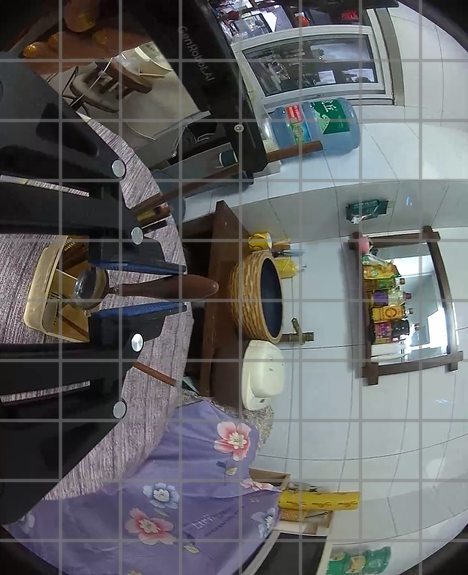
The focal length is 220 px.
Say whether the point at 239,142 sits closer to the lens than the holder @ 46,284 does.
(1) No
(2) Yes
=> 2
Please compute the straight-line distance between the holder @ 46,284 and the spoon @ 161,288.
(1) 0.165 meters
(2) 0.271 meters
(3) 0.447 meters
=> 1
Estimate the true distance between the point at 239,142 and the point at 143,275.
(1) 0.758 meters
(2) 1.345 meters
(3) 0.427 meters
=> 3
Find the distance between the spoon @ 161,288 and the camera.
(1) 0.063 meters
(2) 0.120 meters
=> 2
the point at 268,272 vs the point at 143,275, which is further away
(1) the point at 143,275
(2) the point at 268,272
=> 2
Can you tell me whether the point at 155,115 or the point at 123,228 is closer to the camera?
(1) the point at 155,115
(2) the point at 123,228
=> 2
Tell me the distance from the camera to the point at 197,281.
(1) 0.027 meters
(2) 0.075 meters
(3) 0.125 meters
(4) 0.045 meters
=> 3
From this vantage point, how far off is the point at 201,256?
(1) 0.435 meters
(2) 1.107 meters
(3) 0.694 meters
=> 2
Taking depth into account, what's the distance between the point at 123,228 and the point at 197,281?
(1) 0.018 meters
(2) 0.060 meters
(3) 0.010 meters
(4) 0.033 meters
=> 2
